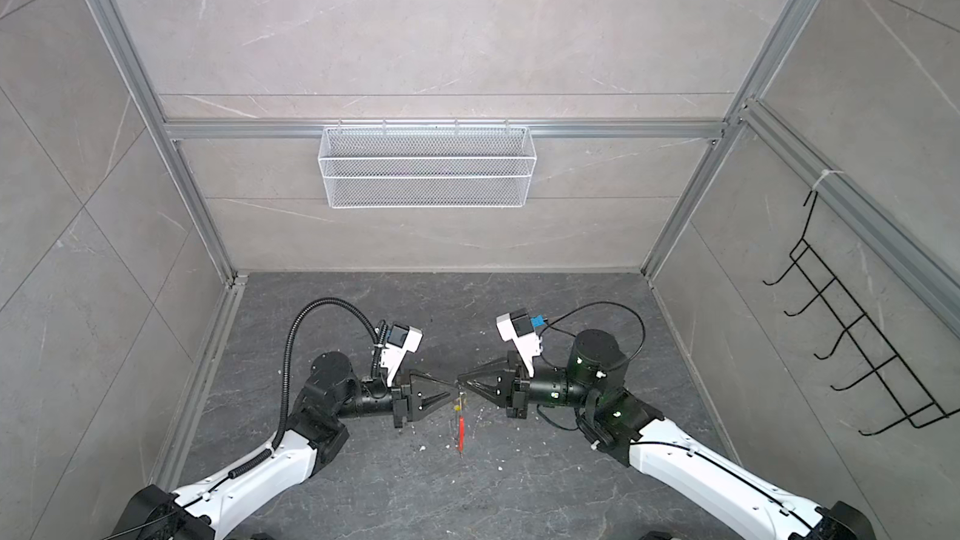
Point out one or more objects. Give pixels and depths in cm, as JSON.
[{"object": "black wire hook rack", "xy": [892, 371], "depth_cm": 63.8}]
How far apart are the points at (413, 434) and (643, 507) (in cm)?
46.3
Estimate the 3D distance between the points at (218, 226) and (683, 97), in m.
1.116
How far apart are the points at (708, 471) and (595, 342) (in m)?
0.189
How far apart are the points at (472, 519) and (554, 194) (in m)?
0.752
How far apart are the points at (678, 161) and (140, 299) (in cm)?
121.2
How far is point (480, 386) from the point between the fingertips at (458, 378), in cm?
3.5
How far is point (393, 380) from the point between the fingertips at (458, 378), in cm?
10.0
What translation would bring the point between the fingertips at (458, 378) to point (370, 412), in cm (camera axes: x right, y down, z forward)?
-13.3, 5.0, -1.4
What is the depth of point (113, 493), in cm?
43.9
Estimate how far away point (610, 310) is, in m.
1.154
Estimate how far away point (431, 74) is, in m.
0.863
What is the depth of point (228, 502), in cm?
46.8
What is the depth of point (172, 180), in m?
0.998
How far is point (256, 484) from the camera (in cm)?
50.5
